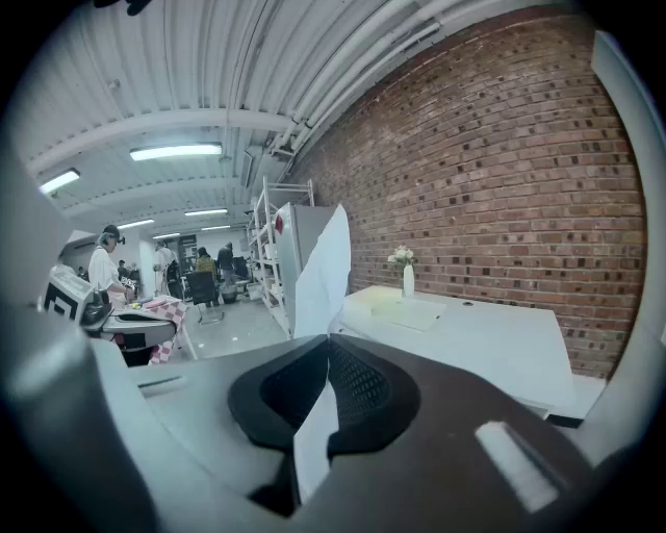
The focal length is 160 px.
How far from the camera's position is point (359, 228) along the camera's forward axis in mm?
1475

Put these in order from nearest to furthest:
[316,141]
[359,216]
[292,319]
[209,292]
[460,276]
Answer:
[460,276], [359,216], [292,319], [316,141], [209,292]

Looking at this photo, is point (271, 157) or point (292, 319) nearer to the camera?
point (292, 319)

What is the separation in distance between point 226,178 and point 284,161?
1723 mm

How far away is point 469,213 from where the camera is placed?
0.706m

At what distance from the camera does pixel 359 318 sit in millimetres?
813

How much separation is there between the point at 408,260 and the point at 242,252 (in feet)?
16.057

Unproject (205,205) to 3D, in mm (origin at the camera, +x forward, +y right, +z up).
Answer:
(3884, -3867, 1724)

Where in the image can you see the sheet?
(323,274)

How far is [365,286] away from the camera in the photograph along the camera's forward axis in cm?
153.3

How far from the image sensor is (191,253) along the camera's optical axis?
3929mm

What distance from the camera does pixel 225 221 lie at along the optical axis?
4266 mm

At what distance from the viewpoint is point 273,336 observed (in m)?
2.029

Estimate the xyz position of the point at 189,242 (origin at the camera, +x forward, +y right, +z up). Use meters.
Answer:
(3.886, -4.428, 0.620)

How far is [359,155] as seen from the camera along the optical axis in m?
1.301

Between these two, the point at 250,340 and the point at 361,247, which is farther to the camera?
the point at 250,340

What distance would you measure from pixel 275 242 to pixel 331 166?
1.096m

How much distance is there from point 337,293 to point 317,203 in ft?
6.813
